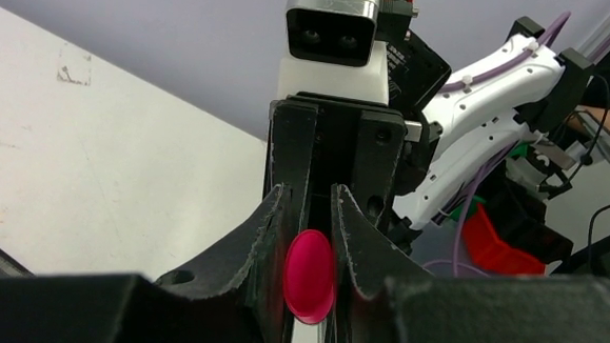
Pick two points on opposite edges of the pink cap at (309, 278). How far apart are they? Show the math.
Physical span ~ 2.8 cm
Edges: (309, 229), (309, 323)
Apparent span = 323 - 229 = 94 px
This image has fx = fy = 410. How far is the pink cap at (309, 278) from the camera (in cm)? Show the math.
Depth = focal length * physical span / apparent span = 410 * 2.8 / 94 = 12.2 cm
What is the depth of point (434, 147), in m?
0.362
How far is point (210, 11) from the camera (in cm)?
71.6
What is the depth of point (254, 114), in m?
0.817
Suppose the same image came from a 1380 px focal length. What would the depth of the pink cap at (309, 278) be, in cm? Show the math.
Depth = focal length * physical span / apparent span = 1380 * 2.8 / 94 = 41.1 cm
